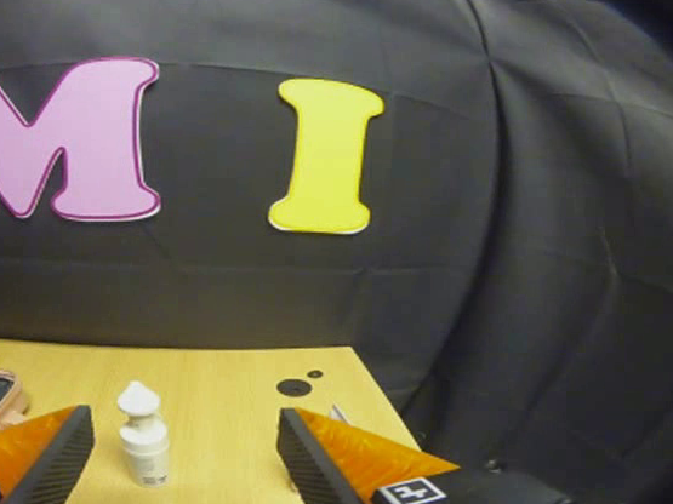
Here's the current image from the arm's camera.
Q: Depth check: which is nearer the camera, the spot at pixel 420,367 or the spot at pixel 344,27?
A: The spot at pixel 344,27 is in front.
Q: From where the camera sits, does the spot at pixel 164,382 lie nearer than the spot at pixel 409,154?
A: yep
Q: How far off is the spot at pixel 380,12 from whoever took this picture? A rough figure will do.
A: It's 0.55 m away.
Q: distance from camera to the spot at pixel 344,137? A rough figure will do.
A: About 0.56 m from the camera.
